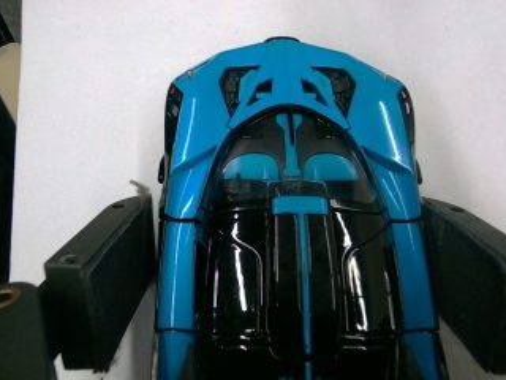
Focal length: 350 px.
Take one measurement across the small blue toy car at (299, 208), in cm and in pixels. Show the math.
True size ≈ 5.6 cm
Edges: (160, 207), (421, 210)
Size in pixels = √((421 − 160)² + (210 − 207)²) = 261 px
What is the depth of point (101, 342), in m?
0.067
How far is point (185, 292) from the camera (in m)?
0.067
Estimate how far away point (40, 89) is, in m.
0.123
